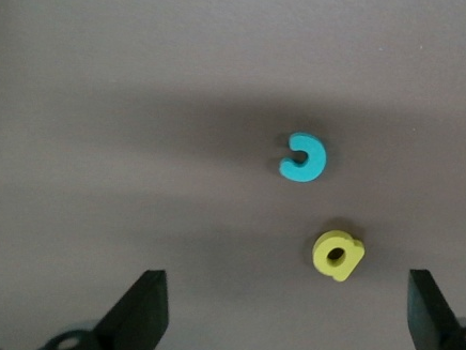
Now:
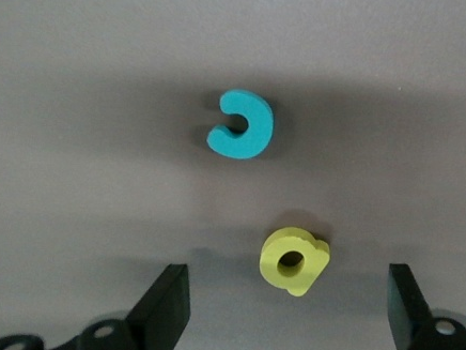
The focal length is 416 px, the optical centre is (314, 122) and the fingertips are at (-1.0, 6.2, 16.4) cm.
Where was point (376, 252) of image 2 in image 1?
[397, 247]
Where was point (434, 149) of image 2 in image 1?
[439, 170]
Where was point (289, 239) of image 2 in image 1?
[335, 239]
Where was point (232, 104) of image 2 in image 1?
[298, 144]
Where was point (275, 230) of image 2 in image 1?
[324, 232]
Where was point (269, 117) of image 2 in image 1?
[323, 153]
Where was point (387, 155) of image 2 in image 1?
[405, 175]
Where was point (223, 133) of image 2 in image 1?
[290, 163]
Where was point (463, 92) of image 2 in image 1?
[460, 128]
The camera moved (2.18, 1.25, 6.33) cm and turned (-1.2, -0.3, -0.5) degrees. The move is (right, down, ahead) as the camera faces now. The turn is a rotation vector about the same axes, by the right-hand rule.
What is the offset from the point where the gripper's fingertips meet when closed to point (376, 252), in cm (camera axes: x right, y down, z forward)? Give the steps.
In image 1: (397, 247)
Lens distortion: small
With the camera's turn undone = (397, 247) rotated by (1.2, 0.3, 0.5) degrees = (398, 238)
Disparity in x = 398 - 376 = 22 px
Pixels from centre = 398 - 314 = 84 px
Depth = (focal length · move right - pixels from centre · move ahead) / disparity = (416 · 2.18 - 84 · 6.33) / 22 = (906.88 - 531.72) / 22 = 375.16 / 22 = 17.1 cm
Right of the camera = (x - centre x) · depth / focal length = (376 - 314) · 17.1 / 416 = 2.5 cm
Down from the camera = (y - centre y) · depth / focal length = (252 - 122) · 17.1 / 416 = 5.3 cm
Offset = (right, down, depth) - fingertips = (2.5, 5.3, 17.1) - (-1.0, 6.2, 16.4) = (3.5, -0.9, 0.7) cm
Is that point where the fingertips would close? maybe
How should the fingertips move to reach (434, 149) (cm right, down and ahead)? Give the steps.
In image 1: (439, 170)
Lens distortion: small, but the shift is too small to rely on once the turn is undone
Depth ≈ 16.6 cm
Right of the camera = (x - centre x) · depth / focal length = (434 - 314) · 16.6 / 416 = 4.8 cm
Down from the camera = (y - centre y) · depth / focal length = (149 - 122) · 16.6 / 416 = 1.1 cm
Offset = (right, down, depth) - fingertips = (4.8, 1.1, 16.6) - (-1.0, 6.2, 16.4) = (5.8, -5.1, 0.2) cm
Is that point where the fingertips would close? no
